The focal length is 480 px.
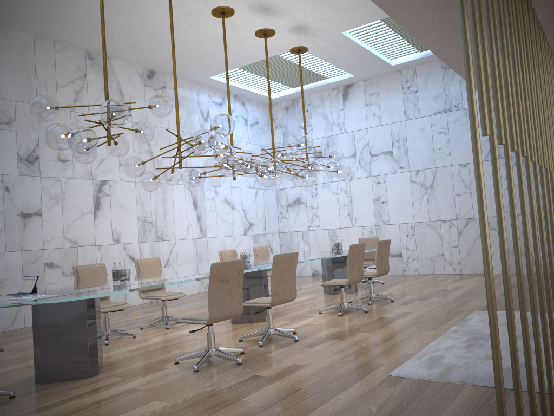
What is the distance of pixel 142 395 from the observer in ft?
12.7

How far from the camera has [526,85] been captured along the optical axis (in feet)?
7.38

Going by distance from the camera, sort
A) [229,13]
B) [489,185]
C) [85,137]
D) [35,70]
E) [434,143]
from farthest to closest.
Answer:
1. [434,143]
2. [489,185]
3. [35,70]
4. [229,13]
5. [85,137]

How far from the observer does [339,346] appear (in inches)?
198

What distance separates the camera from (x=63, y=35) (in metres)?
8.51

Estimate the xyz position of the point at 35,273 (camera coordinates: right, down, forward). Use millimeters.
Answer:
(-4049, 1093, 8042)

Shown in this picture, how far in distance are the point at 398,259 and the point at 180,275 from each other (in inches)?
301

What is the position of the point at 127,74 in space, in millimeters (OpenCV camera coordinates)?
(-3105, -2778, 9994)

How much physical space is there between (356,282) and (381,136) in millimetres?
6043

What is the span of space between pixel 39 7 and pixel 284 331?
245 inches

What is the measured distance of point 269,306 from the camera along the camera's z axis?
5333 mm

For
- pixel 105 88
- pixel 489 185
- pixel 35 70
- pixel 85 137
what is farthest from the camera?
pixel 489 185

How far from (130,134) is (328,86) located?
5.45 meters

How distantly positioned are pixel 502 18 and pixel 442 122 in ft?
32.5

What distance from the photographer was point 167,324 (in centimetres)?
681

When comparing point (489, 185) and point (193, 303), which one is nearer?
point (193, 303)

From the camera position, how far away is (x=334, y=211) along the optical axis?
507 inches

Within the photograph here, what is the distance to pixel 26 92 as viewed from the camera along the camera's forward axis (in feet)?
26.9

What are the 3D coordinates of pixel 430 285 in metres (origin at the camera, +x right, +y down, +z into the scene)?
(3.01, 1.52, 9.43)

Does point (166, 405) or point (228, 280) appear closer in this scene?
point (166, 405)

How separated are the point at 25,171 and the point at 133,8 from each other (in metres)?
3.25

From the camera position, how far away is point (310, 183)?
317 inches

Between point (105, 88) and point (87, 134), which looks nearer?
point (87, 134)
